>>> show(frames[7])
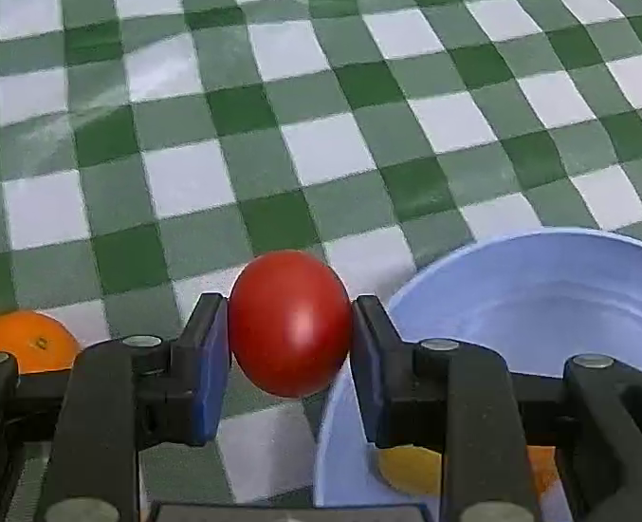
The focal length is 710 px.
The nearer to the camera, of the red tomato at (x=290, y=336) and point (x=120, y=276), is the red tomato at (x=290, y=336).
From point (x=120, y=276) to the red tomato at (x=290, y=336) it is 0.147 m.
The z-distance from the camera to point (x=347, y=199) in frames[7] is 0.295 m.
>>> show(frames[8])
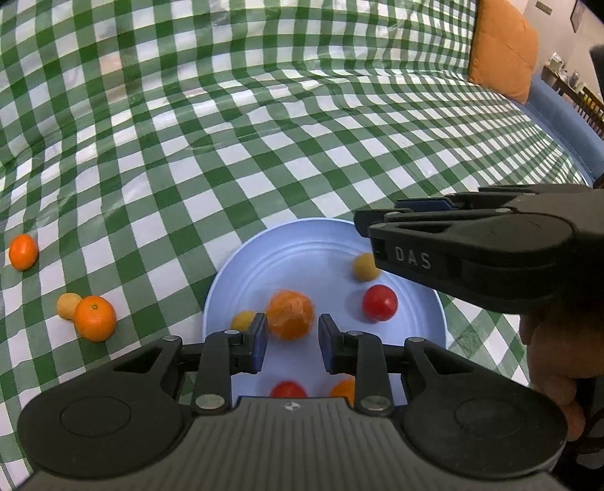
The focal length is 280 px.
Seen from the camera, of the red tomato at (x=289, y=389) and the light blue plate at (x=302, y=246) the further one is the light blue plate.
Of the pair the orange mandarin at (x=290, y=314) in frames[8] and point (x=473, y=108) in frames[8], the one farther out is point (x=473, y=108) in frames[8].
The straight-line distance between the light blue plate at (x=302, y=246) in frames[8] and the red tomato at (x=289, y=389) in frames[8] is 0.129 m.
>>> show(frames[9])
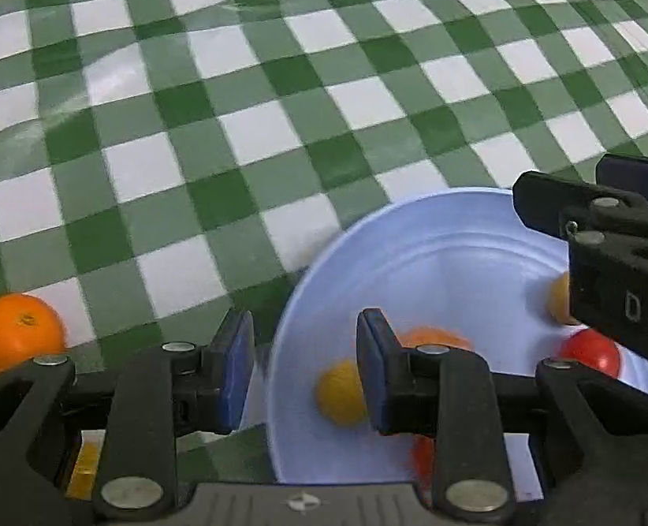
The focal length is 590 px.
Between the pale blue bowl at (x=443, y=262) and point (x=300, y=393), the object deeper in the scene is the pale blue bowl at (x=443, y=262).
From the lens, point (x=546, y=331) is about 0.267 m away.
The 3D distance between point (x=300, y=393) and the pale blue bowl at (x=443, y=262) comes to 0.093 m.
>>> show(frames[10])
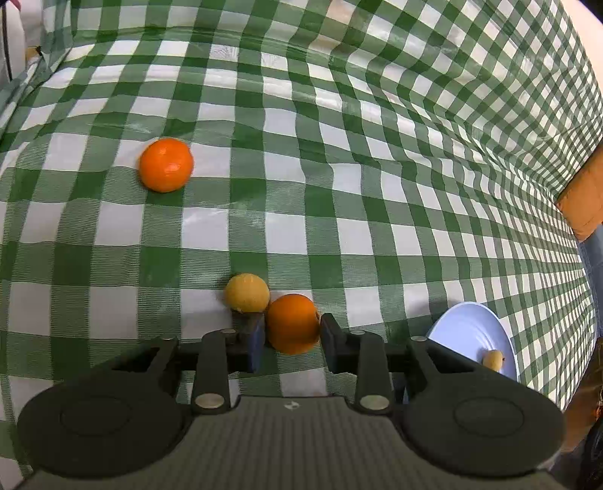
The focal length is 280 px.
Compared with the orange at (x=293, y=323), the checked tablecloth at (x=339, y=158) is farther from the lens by 0.121 m.
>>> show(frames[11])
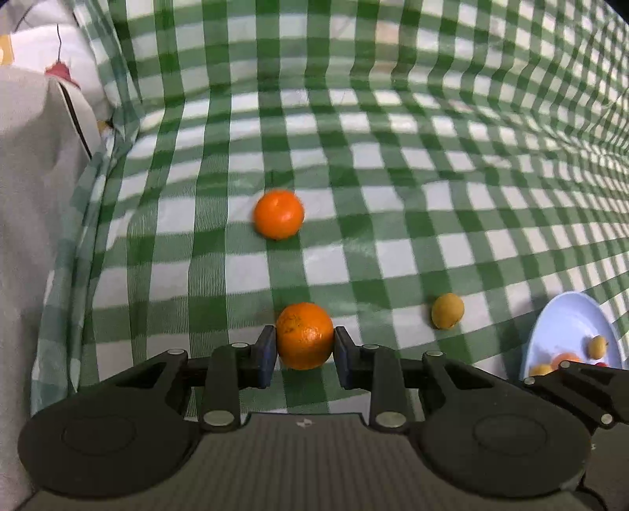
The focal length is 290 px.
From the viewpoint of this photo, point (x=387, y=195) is 0.264 m away.
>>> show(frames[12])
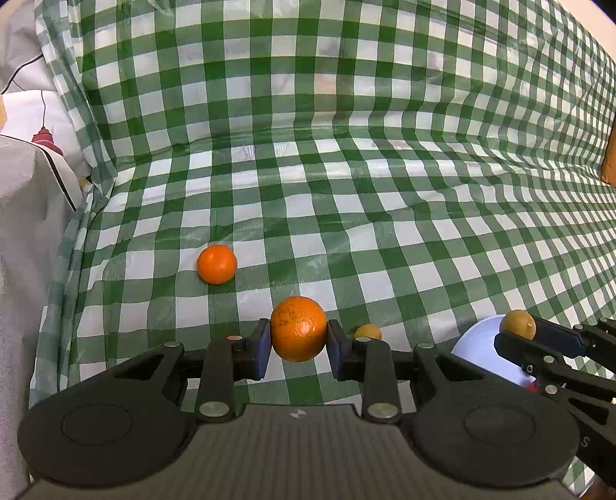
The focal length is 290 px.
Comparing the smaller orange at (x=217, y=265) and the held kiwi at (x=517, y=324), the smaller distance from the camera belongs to the held kiwi.
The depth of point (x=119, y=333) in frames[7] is 0.261 m.
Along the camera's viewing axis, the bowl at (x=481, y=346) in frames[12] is 0.245 m out.
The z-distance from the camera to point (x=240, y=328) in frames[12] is 0.253 m.
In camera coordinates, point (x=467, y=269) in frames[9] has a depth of 0.273 m.
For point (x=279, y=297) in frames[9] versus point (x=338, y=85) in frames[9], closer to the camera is point (x=279, y=297) in frames[9].
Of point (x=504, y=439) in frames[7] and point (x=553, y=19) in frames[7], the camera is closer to point (x=504, y=439) in frames[7].
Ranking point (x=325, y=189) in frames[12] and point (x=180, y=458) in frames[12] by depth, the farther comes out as point (x=325, y=189) in frames[12].
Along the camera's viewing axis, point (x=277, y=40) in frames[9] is 0.320 m out.
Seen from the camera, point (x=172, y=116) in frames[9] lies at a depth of 0.287 m.
